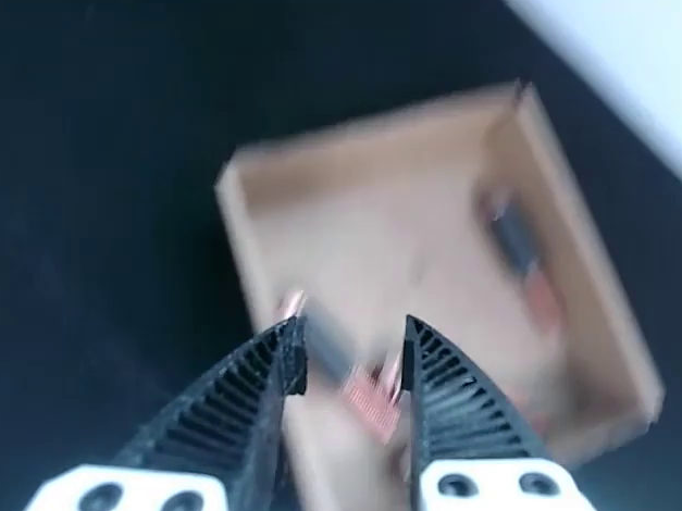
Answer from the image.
Comparing how far the point at 370,433 and the point at 414,366 are from the camera, the nearer is the point at 414,366.
The distance from the camera to the copper bolt near 343,366 is 25 cm.
From the camera's viewpoint, the closer of the box near 406,234 and the point at 137,399 is the point at 137,399.
The point at 346,47 is at a depth of 31 cm.
Looking at the point at 331,91 and the point at 347,331, the camera sits closer to the point at 347,331.
